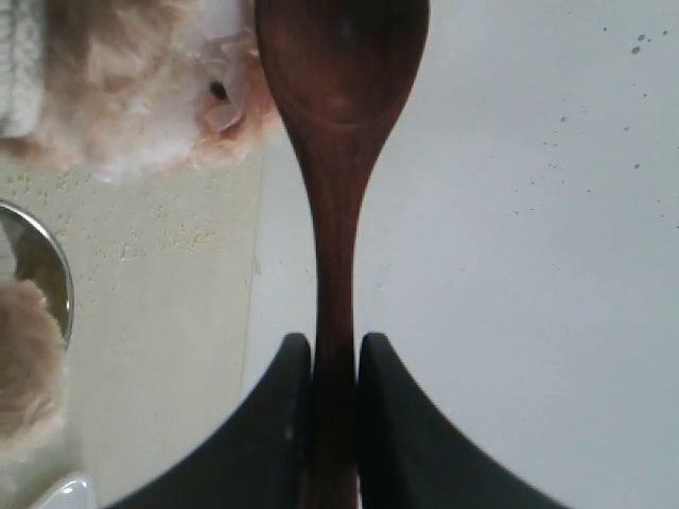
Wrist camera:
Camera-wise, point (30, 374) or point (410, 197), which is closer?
point (30, 374)
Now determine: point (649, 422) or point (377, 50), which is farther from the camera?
point (649, 422)
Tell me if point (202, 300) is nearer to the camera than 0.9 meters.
yes
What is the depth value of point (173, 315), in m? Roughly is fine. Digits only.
0.46
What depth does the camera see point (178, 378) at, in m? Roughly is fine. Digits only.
0.50
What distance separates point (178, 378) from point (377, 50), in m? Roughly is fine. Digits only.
0.46
